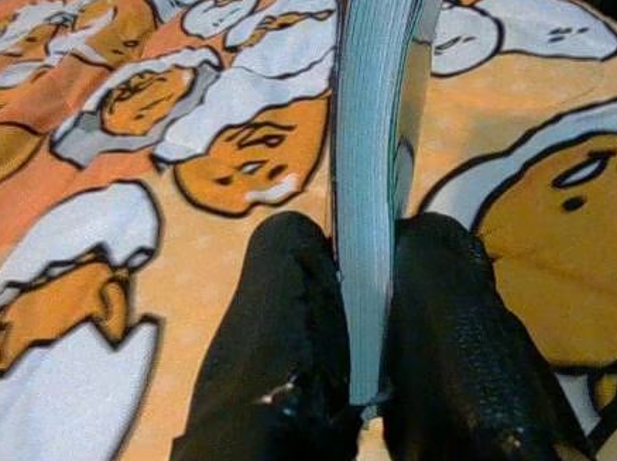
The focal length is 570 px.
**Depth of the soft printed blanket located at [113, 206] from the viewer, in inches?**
17.1

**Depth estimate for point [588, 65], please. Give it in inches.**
15.1

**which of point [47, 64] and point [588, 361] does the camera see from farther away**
point [47, 64]

